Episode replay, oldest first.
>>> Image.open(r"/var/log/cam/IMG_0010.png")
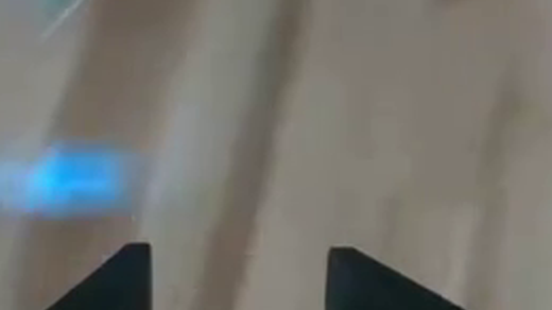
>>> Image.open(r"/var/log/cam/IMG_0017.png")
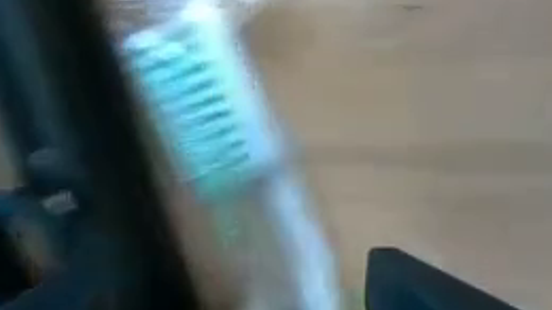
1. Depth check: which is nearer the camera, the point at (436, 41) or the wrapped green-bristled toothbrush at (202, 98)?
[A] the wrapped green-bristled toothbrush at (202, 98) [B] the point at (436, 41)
[B] the point at (436, 41)
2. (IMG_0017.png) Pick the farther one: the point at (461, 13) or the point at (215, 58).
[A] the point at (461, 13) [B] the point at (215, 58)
[B] the point at (215, 58)
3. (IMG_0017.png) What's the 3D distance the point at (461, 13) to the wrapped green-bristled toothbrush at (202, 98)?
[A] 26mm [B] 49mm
[B] 49mm
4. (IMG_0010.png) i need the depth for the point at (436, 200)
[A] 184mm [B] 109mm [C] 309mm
[C] 309mm
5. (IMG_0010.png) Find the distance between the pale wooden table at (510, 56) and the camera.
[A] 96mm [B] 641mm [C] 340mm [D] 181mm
[C] 340mm
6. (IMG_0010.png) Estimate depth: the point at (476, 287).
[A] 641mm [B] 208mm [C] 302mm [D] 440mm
[C] 302mm
